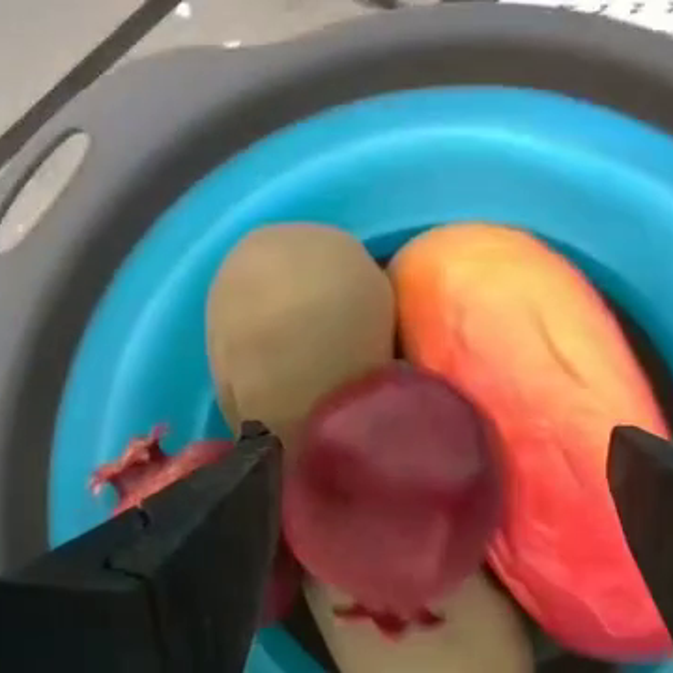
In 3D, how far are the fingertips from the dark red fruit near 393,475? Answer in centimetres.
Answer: 1.0 cm
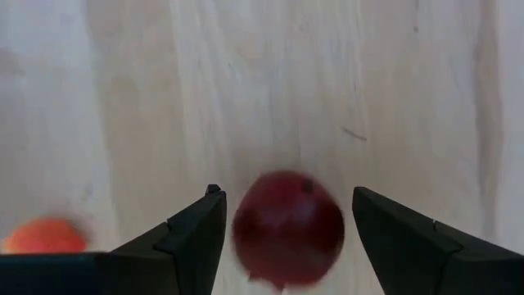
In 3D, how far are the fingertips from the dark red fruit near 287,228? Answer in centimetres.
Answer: 1.5 cm
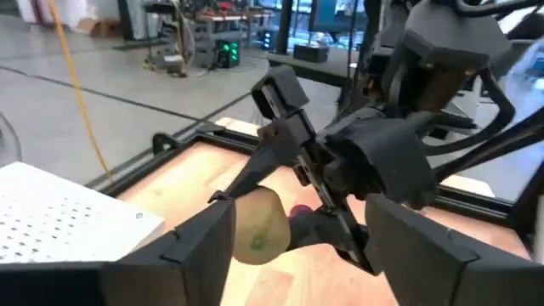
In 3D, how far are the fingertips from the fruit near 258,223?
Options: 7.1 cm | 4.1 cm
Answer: 7.1 cm
